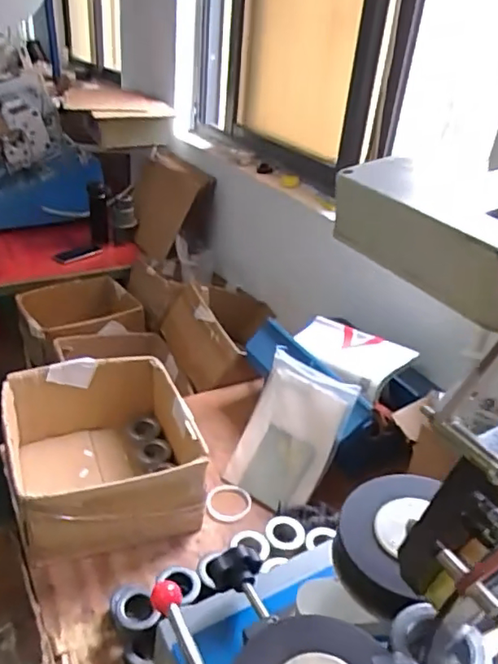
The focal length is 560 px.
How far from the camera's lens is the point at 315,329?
4.241 ft

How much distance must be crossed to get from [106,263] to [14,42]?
0.723 meters

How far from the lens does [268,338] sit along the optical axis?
119.1cm

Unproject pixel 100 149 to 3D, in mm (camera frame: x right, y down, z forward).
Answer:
(-511, -623, 1922)

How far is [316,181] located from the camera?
1489 mm

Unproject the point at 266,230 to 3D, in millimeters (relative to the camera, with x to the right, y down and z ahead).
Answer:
(44, -274, 1569)

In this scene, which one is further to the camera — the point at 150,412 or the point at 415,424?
the point at 150,412

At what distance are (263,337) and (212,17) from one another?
140.6 centimetres

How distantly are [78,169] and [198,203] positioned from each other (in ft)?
1.553

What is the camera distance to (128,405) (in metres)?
1.135

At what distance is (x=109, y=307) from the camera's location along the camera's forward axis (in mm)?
1634

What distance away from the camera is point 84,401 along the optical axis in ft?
3.673

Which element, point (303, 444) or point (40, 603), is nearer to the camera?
point (40, 603)

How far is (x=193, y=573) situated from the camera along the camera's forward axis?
0.849 metres

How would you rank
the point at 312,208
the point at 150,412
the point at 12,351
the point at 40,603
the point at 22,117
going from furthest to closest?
1. the point at 12,351
2. the point at 22,117
3. the point at 312,208
4. the point at 150,412
5. the point at 40,603

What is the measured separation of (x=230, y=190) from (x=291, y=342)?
685 millimetres

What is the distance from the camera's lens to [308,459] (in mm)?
1065

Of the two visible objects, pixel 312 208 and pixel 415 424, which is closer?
pixel 415 424

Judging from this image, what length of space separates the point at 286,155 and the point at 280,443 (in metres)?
0.834

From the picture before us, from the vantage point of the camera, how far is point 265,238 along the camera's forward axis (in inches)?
62.03

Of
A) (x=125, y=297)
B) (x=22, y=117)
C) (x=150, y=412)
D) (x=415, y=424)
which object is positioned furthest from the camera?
(x=22, y=117)

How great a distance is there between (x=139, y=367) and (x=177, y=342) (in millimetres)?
329

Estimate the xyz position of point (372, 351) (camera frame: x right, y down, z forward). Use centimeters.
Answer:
(24.6, 4.3, 116.8)
